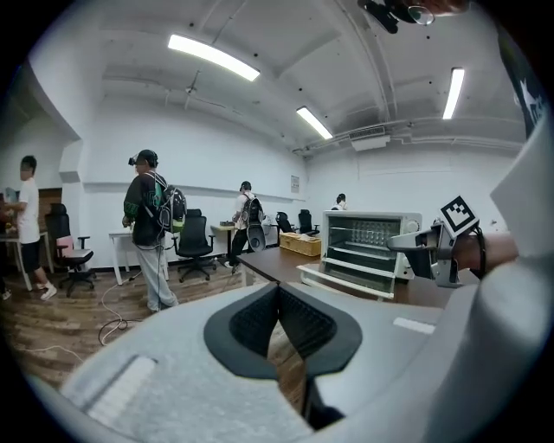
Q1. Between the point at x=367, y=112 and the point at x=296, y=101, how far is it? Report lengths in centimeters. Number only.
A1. 175

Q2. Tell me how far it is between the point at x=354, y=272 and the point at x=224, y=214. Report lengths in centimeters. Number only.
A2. 258

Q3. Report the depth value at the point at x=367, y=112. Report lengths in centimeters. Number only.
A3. 219

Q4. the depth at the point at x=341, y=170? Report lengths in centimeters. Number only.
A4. 364

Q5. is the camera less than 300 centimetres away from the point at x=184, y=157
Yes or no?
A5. Yes

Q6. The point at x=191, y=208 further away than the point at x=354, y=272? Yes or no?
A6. Yes

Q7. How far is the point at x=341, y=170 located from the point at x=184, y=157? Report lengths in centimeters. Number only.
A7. 406

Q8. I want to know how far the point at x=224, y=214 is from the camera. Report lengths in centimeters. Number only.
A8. 263

